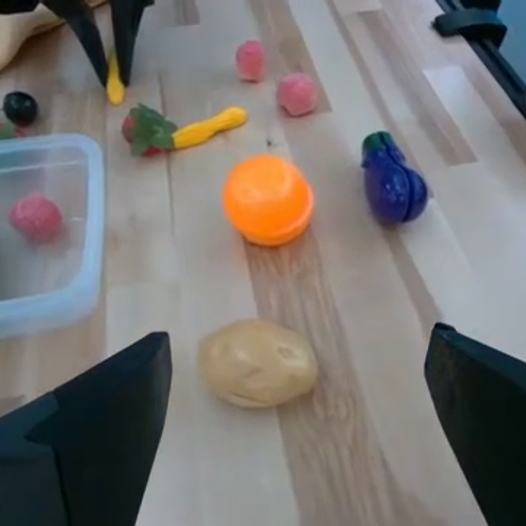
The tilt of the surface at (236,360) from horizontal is 14 deg.
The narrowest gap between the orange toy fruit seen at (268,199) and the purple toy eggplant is 0.04 m.
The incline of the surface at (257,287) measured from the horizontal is 0 deg.
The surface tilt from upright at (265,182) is 84 deg.
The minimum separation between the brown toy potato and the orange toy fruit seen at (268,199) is 0.06 m.
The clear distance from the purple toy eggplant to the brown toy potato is 0.10 m.
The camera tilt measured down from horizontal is 56 deg.
